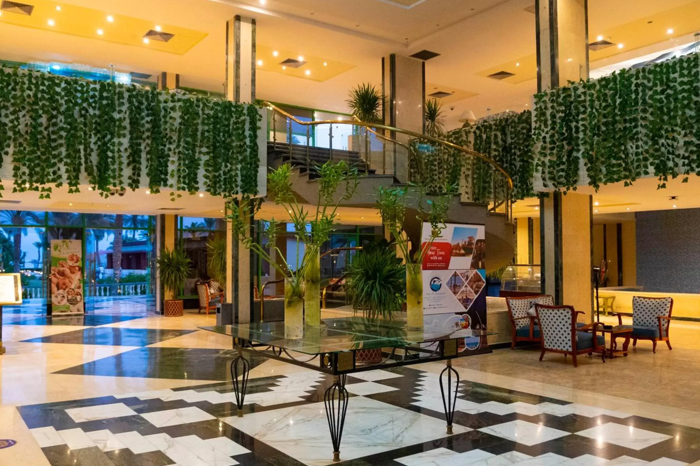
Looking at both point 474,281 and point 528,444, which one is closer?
point 528,444

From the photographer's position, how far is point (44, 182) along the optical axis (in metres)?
8.77

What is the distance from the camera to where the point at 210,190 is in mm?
10118

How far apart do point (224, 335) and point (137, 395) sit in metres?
5.88

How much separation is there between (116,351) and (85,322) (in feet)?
16.1

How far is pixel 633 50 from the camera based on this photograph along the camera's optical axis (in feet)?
46.9

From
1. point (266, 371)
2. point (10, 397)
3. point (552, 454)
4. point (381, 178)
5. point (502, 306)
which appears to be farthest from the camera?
point (502, 306)

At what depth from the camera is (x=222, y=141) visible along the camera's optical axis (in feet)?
33.3

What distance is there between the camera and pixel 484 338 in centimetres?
554

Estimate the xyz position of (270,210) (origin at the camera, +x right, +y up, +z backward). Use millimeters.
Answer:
(-1824, 515, -13863)

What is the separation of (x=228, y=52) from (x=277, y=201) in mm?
6603

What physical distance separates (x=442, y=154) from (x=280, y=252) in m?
6.60

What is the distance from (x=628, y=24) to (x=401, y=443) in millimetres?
10902

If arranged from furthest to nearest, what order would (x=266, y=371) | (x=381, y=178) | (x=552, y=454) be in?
(x=381, y=178)
(x=266, y=371)
(x=552, y=454)

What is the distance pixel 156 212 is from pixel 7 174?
27.6 feet

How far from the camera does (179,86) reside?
15.7 meters

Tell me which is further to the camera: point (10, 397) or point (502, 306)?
point (502, 306)

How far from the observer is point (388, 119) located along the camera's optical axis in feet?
43.8

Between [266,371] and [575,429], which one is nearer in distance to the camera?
[575,429]

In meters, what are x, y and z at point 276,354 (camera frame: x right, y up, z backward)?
(-0.69, -1.14, -5.70)

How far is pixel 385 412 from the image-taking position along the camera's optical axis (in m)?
6.21

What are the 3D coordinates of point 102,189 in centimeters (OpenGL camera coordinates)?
(-373, 65, -914)

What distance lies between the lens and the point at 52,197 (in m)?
12.3
